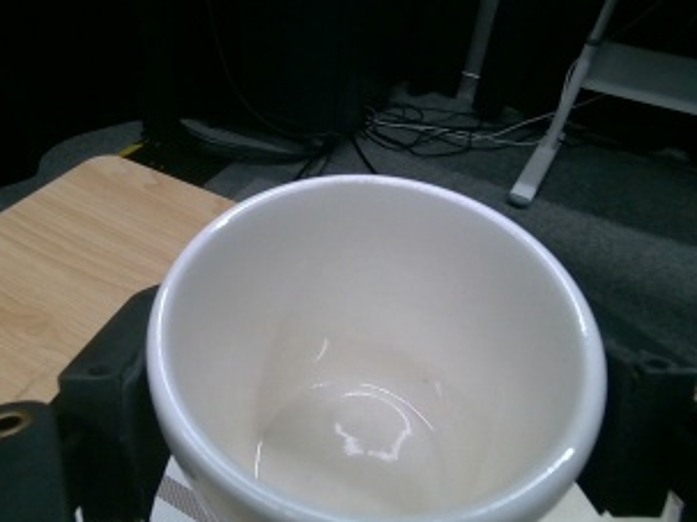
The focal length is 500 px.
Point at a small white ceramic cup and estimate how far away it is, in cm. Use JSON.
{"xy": [376, 350], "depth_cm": 11.5}
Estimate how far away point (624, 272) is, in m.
1.388
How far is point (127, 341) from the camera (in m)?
0.074
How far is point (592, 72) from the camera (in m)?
1.607
